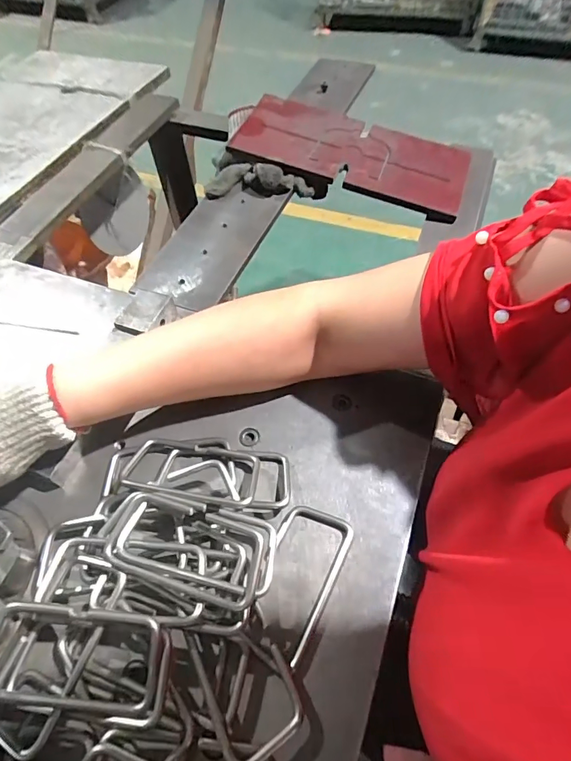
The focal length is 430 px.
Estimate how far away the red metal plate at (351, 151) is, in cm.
58.7
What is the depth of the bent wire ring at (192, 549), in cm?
29.3
